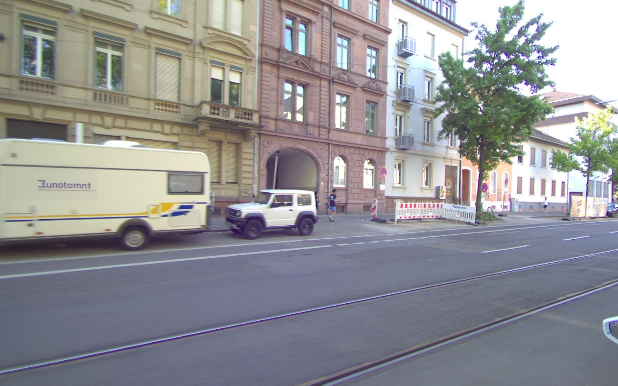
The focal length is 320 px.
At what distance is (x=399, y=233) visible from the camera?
13258mm

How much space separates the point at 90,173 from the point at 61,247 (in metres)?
2.24

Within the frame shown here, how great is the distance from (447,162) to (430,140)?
2850mm

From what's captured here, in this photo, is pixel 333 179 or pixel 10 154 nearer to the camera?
pixel 10 154

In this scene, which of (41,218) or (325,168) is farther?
(325,168)

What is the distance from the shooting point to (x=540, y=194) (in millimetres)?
37179

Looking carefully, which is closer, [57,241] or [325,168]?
[57,241]

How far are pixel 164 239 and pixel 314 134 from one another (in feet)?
38.3

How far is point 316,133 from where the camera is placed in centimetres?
1952

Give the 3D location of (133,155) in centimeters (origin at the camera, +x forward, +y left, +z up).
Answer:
(863, 485, 104)

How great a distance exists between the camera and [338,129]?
20.6 m

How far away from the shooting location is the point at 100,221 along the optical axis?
329 inches

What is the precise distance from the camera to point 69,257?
768 cm

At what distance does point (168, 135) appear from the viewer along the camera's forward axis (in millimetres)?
14965

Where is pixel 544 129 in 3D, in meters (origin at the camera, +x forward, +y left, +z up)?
(48.04, -35.40, 9.65)

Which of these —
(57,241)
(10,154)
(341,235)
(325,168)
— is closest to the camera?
(10,154)

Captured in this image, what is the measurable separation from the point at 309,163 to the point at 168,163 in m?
12.4

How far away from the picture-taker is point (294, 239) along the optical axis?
11.3 metres

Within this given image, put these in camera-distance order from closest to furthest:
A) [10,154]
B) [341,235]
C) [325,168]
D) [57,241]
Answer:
[10,154]
[57,241]
[341,235]
[325,168]

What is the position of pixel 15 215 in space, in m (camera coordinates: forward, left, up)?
(7.46, 6.95, -0.44)

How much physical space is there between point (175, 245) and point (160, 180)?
1986 mm

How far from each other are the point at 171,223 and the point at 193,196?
3.21 ft

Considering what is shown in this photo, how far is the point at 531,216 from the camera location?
25.5 meters
